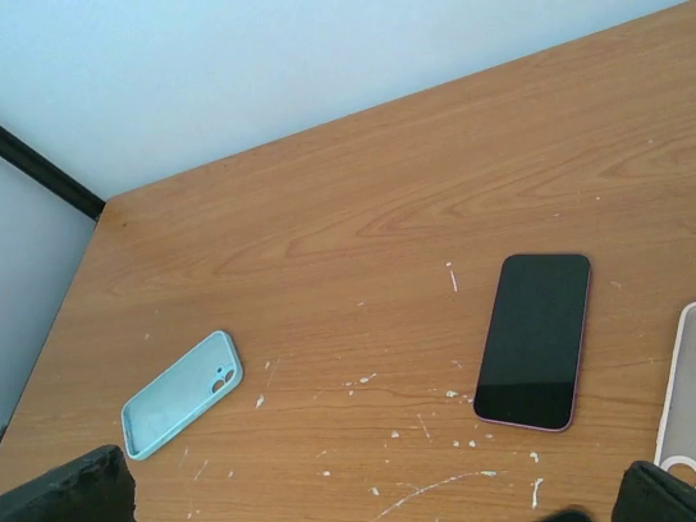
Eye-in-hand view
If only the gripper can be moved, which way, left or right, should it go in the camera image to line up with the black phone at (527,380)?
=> Right.
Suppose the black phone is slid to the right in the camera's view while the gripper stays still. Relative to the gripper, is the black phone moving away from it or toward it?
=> Away from it.
